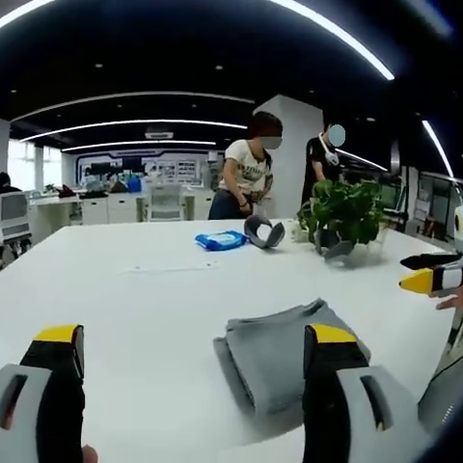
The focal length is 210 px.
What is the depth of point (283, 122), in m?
2.964
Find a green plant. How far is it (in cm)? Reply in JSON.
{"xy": [342, 207], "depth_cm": 58.5}
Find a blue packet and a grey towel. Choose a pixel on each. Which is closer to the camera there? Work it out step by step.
Blue packet: pixel (227, 240), depth ≈ 73.0 cm
Grey towel: pixel (263, 347), depth ≈ 24.2 cm
Comparison: 24.2 < 73.0
Answer: grey towel
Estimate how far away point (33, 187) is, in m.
4.158
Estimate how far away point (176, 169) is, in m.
5.674
